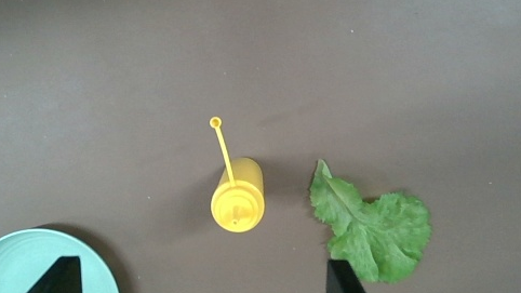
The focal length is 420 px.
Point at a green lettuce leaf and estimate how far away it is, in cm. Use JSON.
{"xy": [382, 236], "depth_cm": 49.5}
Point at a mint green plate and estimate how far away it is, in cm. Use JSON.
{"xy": [17, 260], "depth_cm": 52.3}
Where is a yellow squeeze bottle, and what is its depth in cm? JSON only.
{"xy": [238, 196], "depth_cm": 35.9}
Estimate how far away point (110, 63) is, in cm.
51.2
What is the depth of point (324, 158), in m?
0.503
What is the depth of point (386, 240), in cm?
49.4
